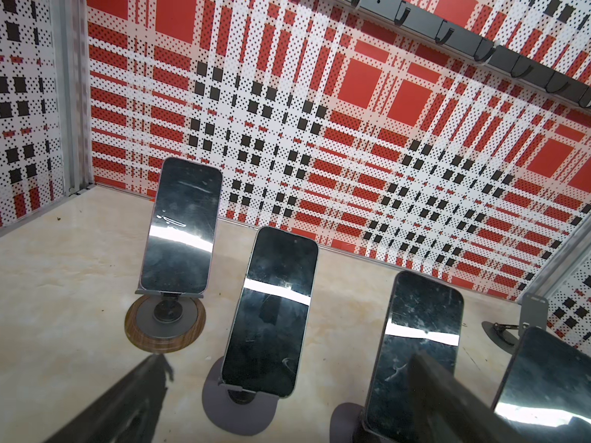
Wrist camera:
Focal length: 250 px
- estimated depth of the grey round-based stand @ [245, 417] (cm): 26
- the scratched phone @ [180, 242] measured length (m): 0.15
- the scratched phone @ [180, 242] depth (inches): 12
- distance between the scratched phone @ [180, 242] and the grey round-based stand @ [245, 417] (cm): 19
